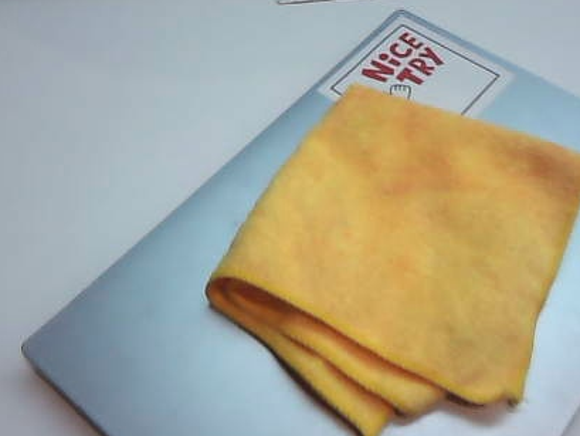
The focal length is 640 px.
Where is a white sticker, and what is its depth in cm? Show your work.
Location: (411, 61)
Opposite edges: (355, 56), (509, 73)
Size in the image = √((509 − 355)² + (73 − 56)²) = 155 px
Real size ≈ 9.8 cm
Depth = focal length × real size / size in the image = 640 × 9.8 / 155 = 40.5 cm
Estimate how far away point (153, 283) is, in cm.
33.5
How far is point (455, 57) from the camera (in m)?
0.42
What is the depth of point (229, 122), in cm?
41.9
